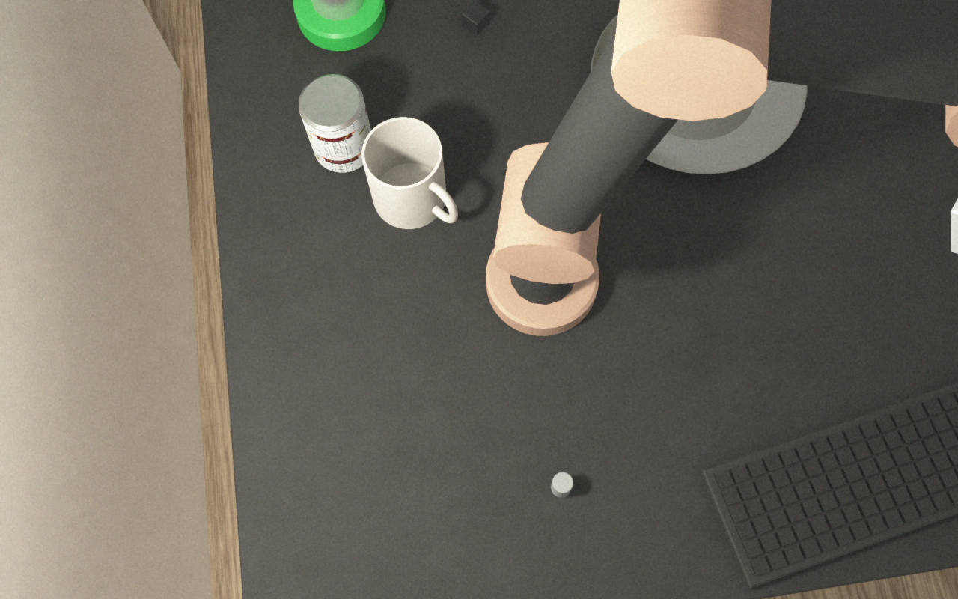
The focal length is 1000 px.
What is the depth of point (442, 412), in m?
1.121
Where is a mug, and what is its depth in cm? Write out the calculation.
Location: (404, 165)
Edge pixels: (393, 118), (420, 227)
Size in the image = sqrt((420 - 393)^2 + (227 - 118)^2) = 112 px
True size: about 13.2 cm
Distance = focal length * true size / size in the image = 1000 * 13.2 / 112 = 117.9 cm
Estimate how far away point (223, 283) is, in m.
1.176
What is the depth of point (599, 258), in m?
1.180
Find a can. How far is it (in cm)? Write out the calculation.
Location: (335, 121)
Edge pixels: (324, 76), (348, 172)
Size in the image = sqrt((348 - 324)^2 + (172 - 76)^2) = 99 px
True size: about 12.1 cm
Distance = focal length * true size / size in the image = 1000 * 12.1 / 99 = 122.2 cm
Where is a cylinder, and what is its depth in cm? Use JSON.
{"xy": [561, 484], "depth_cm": 105.8}
